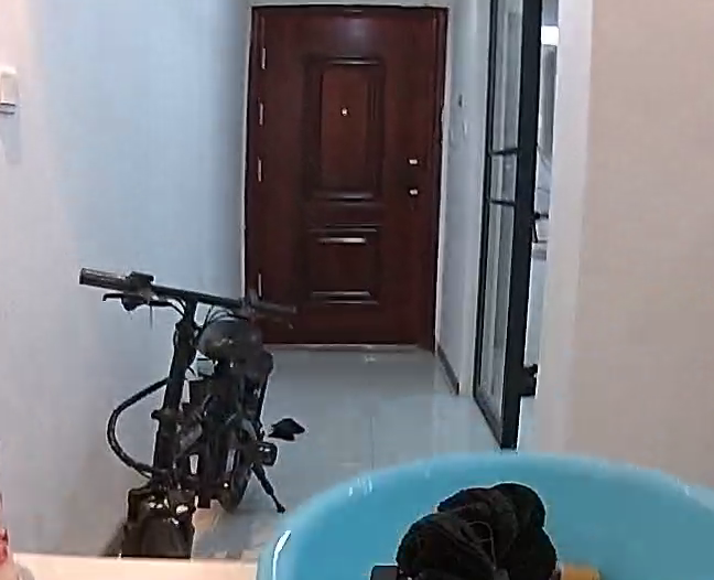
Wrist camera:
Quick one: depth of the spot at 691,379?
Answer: 1.54m.
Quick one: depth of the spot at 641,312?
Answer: 1.52m.
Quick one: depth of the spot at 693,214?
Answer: 1.48m.
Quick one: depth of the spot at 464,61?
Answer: 3.54m.
